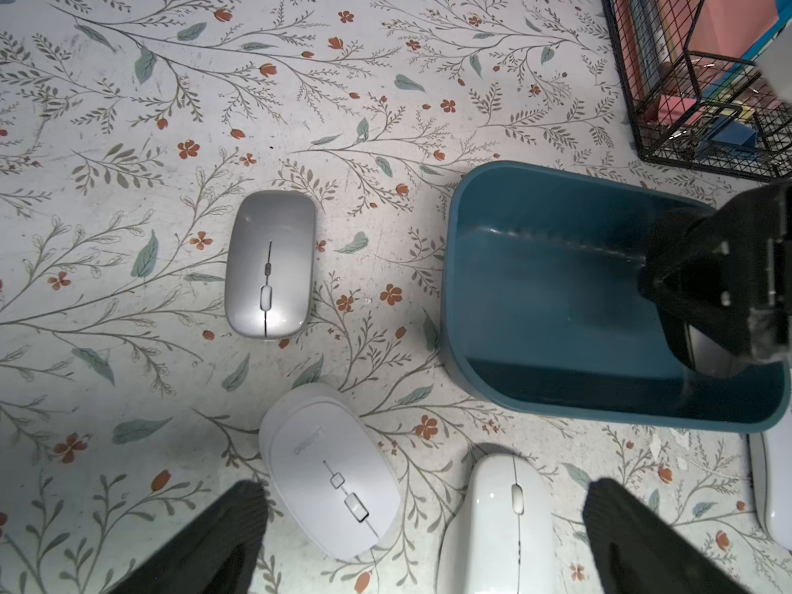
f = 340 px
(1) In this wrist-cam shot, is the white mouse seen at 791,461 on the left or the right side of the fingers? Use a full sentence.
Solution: To center on the white mouse seen at 791,461, the arm must translate right.
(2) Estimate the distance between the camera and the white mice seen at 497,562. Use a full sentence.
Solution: In this image, the depth of the white mice seen at 497,562 is roughly 0.193m.
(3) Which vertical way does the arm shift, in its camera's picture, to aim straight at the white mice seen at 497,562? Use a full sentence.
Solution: To be aimed dead at the white mice seen at 497,562, I should move in my camera view down.
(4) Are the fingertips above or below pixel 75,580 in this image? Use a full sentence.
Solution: In the image, the fingertips are above pixel 75,580.
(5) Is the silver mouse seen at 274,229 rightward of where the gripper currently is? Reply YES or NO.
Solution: NO
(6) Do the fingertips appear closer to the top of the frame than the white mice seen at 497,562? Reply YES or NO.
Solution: YES.
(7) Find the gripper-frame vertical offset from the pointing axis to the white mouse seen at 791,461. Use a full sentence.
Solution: The TCP, moving up or down in the end effector's frame to center on the white mouse seen at 791,461, needs to go 0.126m down.
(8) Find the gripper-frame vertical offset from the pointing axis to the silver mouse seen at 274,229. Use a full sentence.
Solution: In the end effector's frame, the vertical correction needed to align with the silver mouse seen at 274,229 is 0.024m up.
